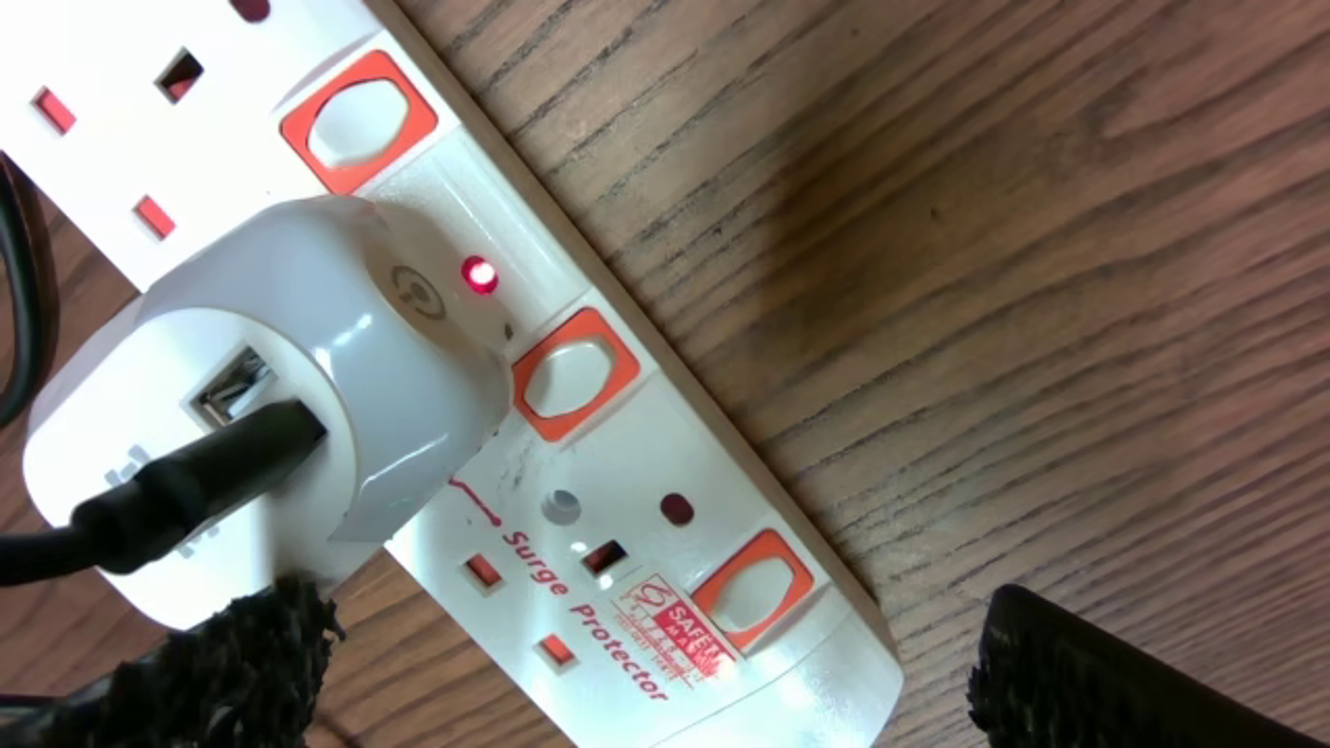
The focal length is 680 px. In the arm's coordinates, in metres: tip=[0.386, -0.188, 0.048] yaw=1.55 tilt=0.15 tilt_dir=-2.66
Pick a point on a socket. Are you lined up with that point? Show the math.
Socket: pixel (626, 499)
Where the gripper would land: (671, 511)
Gap right in the image ≈ -0.008 m
Gap up in the image ≈ 0.002 m
Image right, in the arm's axes = (cos(yaw), sin(yaw)) = (cos(1.55), sin(1.55)) = (0.021, 1.000)
Image up, in the arm's axes = (-sin(yaw), cos(yaw)) = (-1.000, 0.021)
Move = gap right * image right + gap up * image up = -0.008 * (0.021, 1.000) + 0.002 * (-1.000, 0.021) = (-0.002, -0.008) m
New position = tip + move = (0.386, -0.188) + (-0.002, -0.008) = (0.384, -0.196) m
Length of the move = sqrt((-0.002)^2 + (-0.008)^2) = 0.008 m
Lined up (within 0.02 m)? 0.008 < 0.02, so yes
